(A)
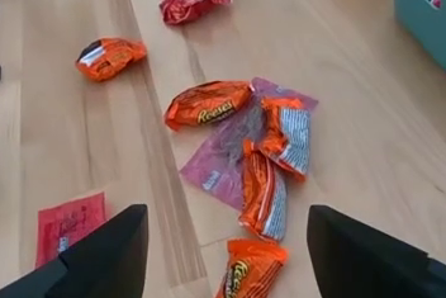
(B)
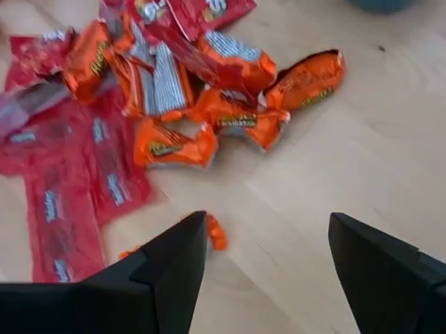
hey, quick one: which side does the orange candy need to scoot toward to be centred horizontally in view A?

right

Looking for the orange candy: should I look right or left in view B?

right

